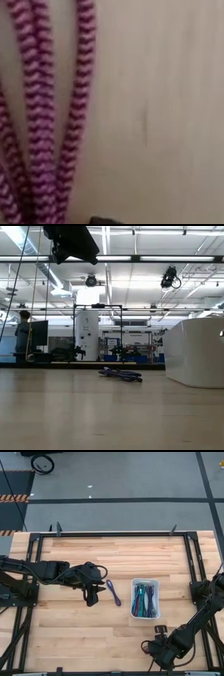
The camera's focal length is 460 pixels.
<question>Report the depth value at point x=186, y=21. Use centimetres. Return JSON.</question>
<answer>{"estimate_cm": 10.5}</answer>
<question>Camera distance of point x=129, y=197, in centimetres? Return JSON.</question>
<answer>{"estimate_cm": 10.4}</answer>
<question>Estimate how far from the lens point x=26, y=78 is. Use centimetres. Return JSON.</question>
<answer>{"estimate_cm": 9.2}</answer>
